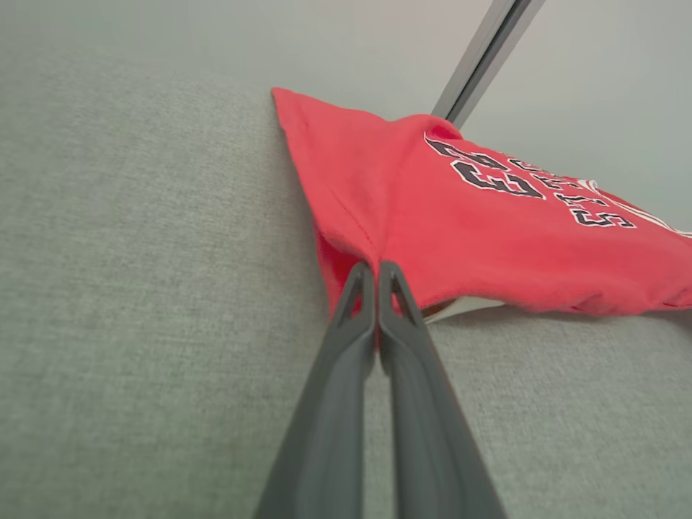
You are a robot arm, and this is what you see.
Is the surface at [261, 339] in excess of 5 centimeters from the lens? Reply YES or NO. YES
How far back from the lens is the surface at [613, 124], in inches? approximately 22.4 inches
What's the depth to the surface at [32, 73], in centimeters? approximately 19.1 centimeters
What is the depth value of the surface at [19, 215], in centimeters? approximately 13.4 centimeters
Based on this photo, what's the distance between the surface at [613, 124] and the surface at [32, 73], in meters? approximately 0.756 meters
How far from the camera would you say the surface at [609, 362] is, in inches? approximately 6.8 inches
